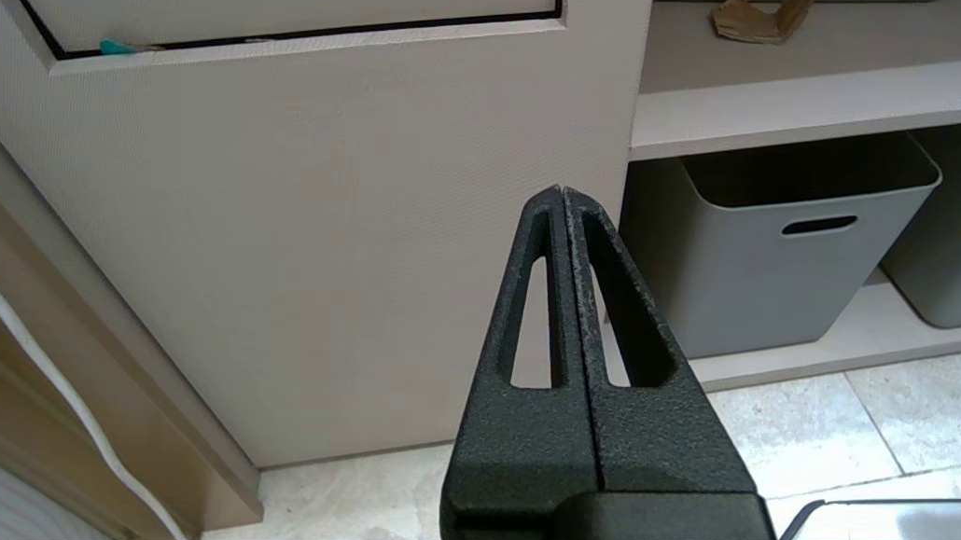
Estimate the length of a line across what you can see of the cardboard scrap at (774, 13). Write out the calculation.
Actual size: about 9.2 cm
Endpoints: (718, 33), (813, 0)
Size in the image = sqrt((813 - 718)^2 + (33 - 0)^2) = 101 px
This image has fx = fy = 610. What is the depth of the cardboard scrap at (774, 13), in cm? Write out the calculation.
Distance = focal length * actual size / size in the image = 610 * 9.2 / 101 = 55.6 cm
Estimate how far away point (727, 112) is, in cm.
51.8
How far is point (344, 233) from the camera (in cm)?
48.0
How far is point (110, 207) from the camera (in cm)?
42.7
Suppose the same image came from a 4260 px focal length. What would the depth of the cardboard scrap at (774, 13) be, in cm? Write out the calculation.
Distance = focal length * actual size / size in the image = 4260 * 9.2 / 101 = 388.0 cm
